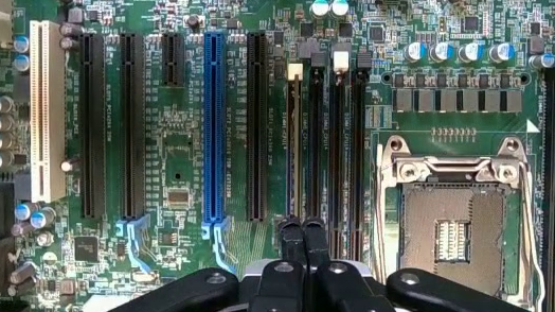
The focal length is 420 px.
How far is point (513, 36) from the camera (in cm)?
20.0
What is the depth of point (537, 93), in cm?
20.0
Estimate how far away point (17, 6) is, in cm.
20.8
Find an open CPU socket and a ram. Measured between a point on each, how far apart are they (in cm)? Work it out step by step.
Open CPU socket: pixel (449, 229), depth ~ 20.2 cm
Ram: pixel (296, 144), depth ~ 20.1 cm
Difference across the image ~ 8.6 cm
Depth difference = 20.2 - 20.1 = 0.1 cm
Straight-line distance = sqrt(difference across the image**2 + depth difference**2) = sqrt(8.6**2 + 0.1**2) = 8.6 cm
